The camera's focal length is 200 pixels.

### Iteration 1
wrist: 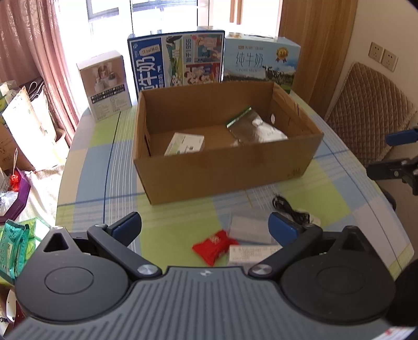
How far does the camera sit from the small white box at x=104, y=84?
That's 43.7 centimetres.
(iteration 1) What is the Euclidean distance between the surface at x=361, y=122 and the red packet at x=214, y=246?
Roughly 93.8 centimetres.

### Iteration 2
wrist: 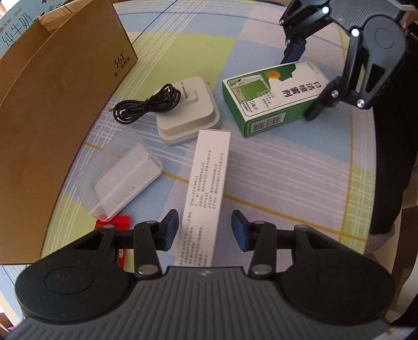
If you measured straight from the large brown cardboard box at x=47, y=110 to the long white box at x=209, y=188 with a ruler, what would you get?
Around 17.3 centimetres.
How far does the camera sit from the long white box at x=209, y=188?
14.2 centimetres.
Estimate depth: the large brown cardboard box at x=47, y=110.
The camera is 13.5 centimetres from the large brown cardboard box at x=47, y=110.
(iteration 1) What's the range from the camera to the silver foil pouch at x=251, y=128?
Approximately 43.3 centimetres.
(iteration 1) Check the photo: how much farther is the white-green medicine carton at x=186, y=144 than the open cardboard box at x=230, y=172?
About 8.4 centimetres.
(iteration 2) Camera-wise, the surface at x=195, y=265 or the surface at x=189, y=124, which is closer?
The surface at x=195, y=265 is nearer.
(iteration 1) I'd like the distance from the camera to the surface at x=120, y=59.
The depth is 41.4 centimetres.
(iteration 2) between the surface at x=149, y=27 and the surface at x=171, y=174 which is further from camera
The surface at x=149, y=27 lies farther out.
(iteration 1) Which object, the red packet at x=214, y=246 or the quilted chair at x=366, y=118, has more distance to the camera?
It's the quilted chair.
